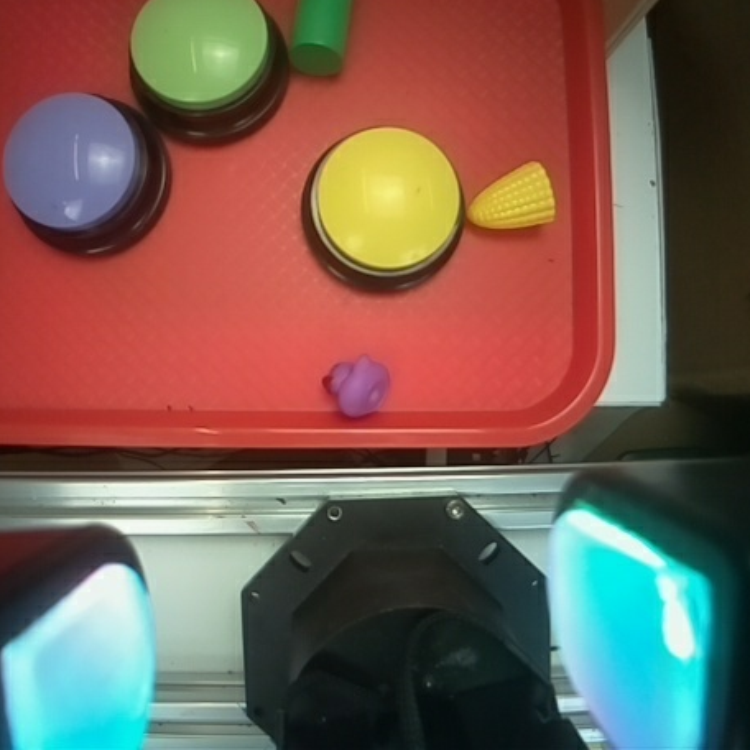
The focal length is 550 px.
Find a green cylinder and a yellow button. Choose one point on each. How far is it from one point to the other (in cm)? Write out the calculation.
Green cylinder: at (323, 17), depth ~ 28.9 cm
Yellow button: at (384, 206), depth ~ 27.7 cm
Offset in the image plane ~ 11.4 cm
Depth offset = 28.9 - 27.7 = 1.2 cm
Total distance = sqrt(offset in the image plane**2 + depth offset**2) = sqrt(11.4**2 + 1.2**2) = 11.5 cm
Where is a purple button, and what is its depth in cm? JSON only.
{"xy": [76, 162], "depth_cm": 26.9}
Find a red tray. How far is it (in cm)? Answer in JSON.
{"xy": [234, 357], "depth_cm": 30.3}
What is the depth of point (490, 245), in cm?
30.9
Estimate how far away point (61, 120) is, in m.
0.268
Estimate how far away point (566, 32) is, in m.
0.311
